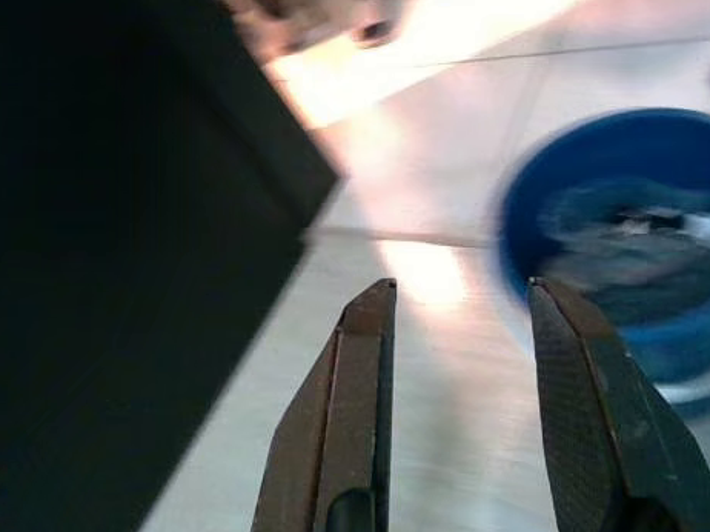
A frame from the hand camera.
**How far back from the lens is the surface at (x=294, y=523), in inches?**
Approximately 2.6 in.

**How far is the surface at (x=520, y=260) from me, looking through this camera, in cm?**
About 66.9 cm.

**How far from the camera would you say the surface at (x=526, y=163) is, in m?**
I'd estimate 0.678 m.

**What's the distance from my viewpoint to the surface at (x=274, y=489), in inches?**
Approximately 2.8 in.

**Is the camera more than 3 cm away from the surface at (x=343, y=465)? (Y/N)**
Y

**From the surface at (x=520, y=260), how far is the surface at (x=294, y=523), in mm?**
630 mm or so.

